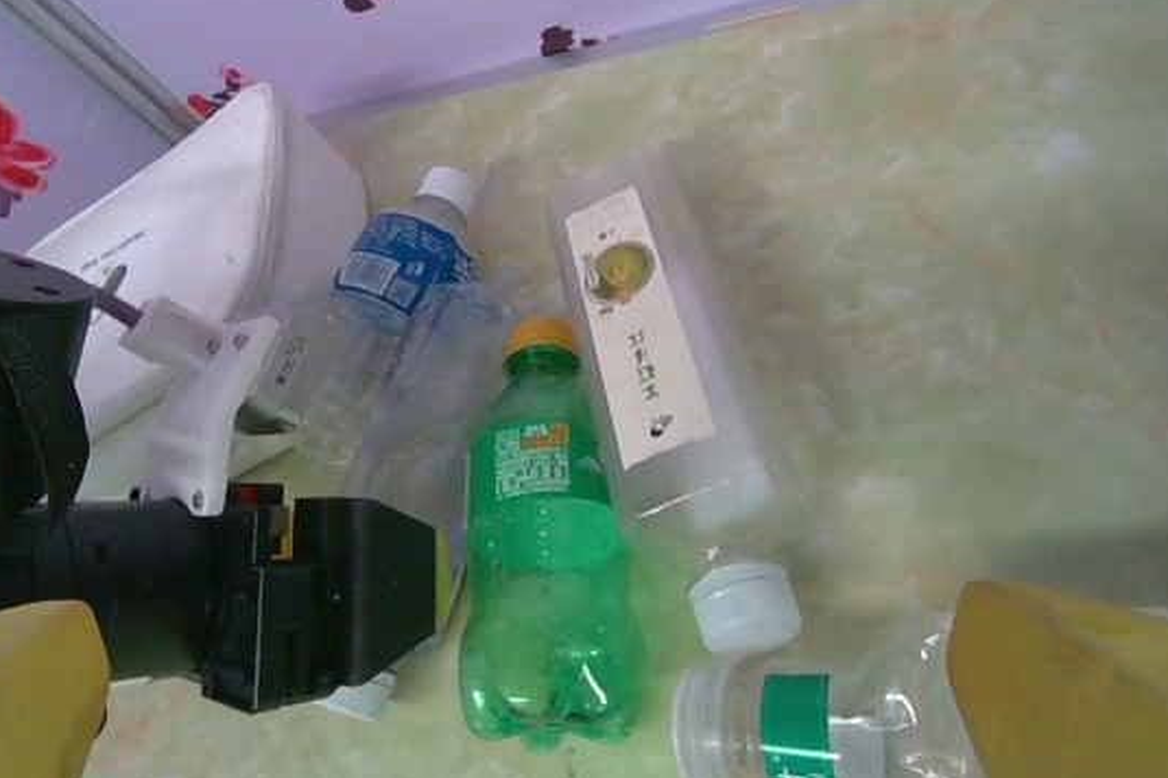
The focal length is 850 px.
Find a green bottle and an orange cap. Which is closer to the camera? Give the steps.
Green bottle: pixel (553, 639), depth ≈ 26.8 cm
Orange cap: pixel (542, 328), depth ≈ 35.5 cm
Depths: 26.8 < 35.5
Answer: green bottle
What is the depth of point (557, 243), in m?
0.361
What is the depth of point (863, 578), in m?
0.274
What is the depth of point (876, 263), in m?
0.335
